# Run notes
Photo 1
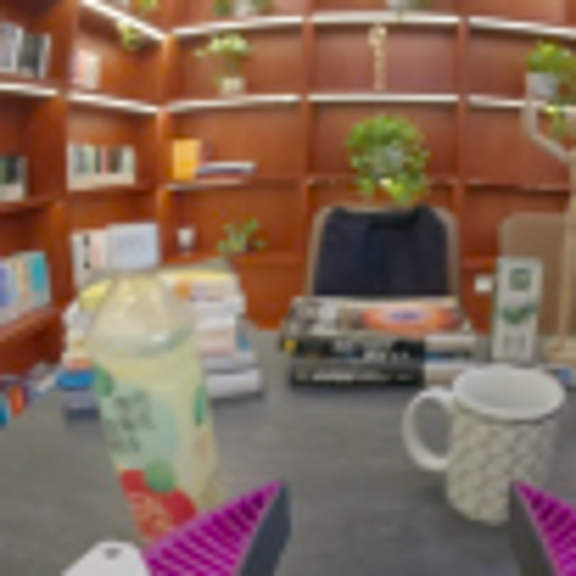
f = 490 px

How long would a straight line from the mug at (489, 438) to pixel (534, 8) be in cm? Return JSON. {"result_cm": 271}
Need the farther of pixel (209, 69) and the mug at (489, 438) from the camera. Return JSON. {"result": "pixel (209, 69)"}
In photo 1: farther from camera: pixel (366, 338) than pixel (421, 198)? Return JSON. {"result": false}
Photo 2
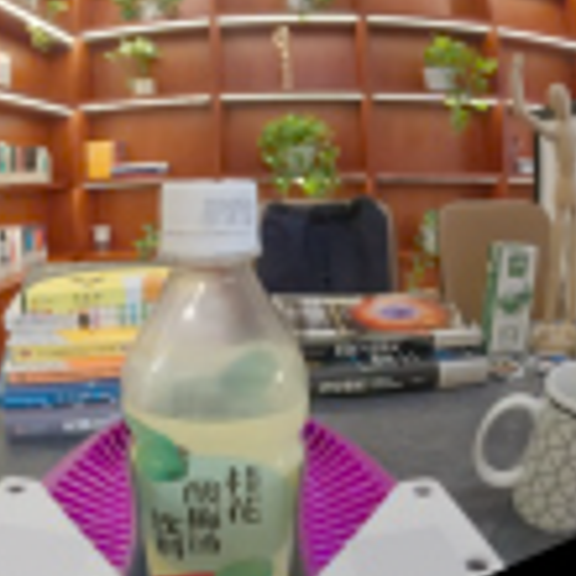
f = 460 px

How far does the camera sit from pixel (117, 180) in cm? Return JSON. {"result_cm": 242}
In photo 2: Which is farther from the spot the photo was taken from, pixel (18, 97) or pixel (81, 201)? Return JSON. {"result": "pixel (81, 201)"}
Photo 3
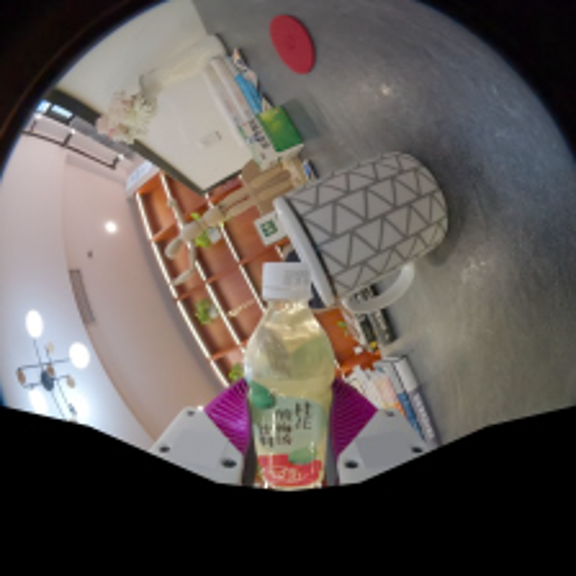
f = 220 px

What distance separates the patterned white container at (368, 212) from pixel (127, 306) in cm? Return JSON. {"result_cm": 233}
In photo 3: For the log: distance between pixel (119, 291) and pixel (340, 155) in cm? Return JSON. {"result_cm": 229}
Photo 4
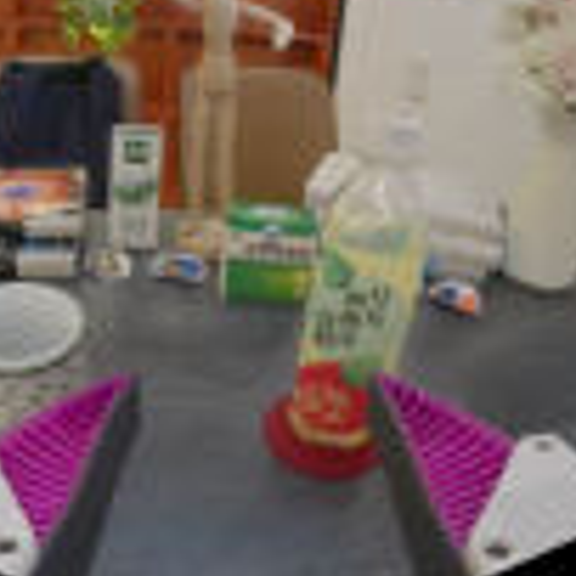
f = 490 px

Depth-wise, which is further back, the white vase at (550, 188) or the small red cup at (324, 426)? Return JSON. {"result": "white vase"}
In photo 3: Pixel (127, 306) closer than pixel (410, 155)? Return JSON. {"result": false}
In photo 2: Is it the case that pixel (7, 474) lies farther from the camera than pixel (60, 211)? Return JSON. {"result": false}
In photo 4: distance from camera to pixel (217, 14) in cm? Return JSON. {"result_cm": 42}
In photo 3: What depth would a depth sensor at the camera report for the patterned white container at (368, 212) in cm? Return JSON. {"result_cm": 11}
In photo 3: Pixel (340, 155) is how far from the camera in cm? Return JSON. {"result_cm": 21}
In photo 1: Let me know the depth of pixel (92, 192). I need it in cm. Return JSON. {"result_cm": 225}
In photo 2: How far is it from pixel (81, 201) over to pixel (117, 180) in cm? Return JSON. {"result_cm": 27}
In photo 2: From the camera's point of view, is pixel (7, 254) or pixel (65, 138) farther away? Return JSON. {"result": "pixel (65, 138)"}
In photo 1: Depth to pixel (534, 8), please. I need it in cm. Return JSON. {"result_cm": 211}
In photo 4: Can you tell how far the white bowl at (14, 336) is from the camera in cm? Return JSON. {"result_cm": 27}
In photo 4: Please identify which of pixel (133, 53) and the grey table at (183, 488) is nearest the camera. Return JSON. {"result": "grey table at (183, 488)"}
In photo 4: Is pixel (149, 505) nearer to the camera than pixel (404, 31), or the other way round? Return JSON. {"result": "pixel (149, 505)"}
